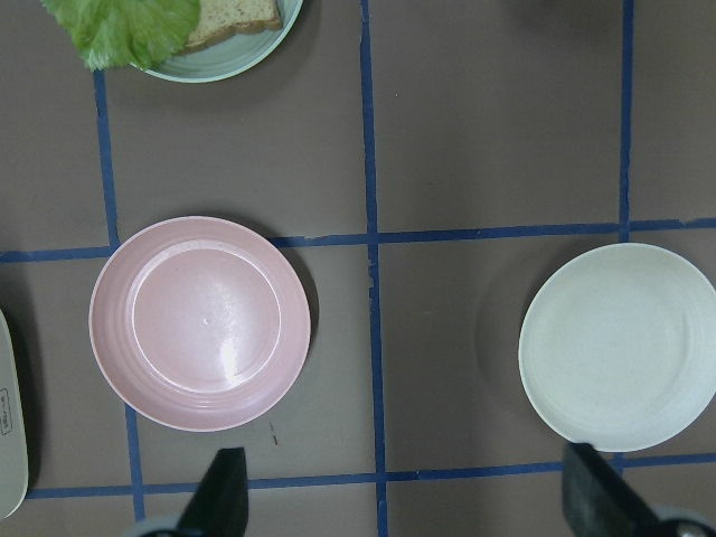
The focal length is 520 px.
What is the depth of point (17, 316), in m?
0.499
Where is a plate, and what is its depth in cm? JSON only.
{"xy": [199, 319], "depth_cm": 50.1}
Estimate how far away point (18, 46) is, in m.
0.469
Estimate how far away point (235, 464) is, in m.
0.136
